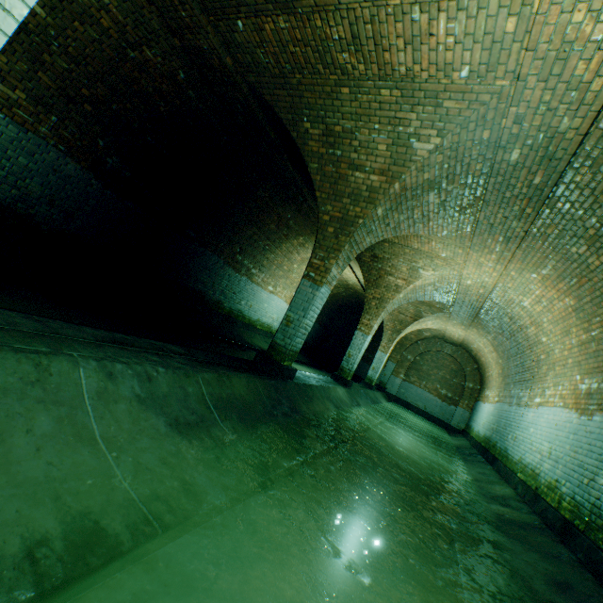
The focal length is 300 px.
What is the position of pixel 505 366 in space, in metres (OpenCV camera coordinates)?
(7.59, 2.40, 11.22)

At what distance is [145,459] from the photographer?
198 centimetres

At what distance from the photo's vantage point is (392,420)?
1125 cm

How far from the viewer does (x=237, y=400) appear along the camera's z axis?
3598mm

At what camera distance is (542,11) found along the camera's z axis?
8.49ft

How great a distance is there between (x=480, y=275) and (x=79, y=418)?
8.46 meters

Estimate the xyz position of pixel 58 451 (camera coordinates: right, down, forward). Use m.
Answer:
(-1.32, 0.82, 1.64)

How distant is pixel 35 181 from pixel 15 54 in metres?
1.91

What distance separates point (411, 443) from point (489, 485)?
2364mm

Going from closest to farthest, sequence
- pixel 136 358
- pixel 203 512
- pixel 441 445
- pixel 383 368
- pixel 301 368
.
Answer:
pixel 203 512 < pixel 136 358 < pixel 441 445 < pixel 301 368 < pixel 383 368

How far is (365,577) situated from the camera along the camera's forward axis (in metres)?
2.18

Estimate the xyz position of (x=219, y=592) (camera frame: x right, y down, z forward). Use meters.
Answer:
(-0.42, 1.48, 1.54)

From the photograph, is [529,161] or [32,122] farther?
[32,122]

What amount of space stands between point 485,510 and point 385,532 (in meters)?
2.96

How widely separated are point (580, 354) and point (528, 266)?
6.35 feet

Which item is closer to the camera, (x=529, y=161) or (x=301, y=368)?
(x=529, y=161)

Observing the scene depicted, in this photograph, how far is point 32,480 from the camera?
142cm

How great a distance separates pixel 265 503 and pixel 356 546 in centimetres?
84

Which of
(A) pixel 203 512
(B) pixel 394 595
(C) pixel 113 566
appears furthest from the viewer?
(B) pixel 394 595

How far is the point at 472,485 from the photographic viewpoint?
239 inches

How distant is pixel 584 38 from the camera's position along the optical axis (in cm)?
262

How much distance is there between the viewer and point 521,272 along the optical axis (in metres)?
6.73

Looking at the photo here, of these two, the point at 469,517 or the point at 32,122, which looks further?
the point at 32,122
